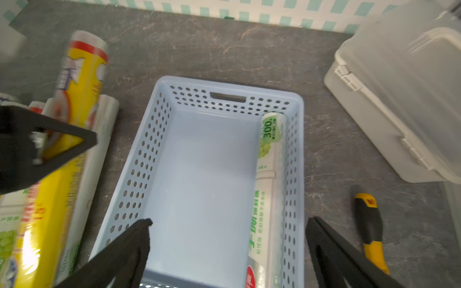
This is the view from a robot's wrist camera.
- gripper has to go left to reach the yellow-and-black screwdriver handle @ 368,221?
- No.
- How far forward must the end effector still travel before its fingertips draw even with the yellow-and-black screwdriver handle @ 368,221?
- 11.3 cm.
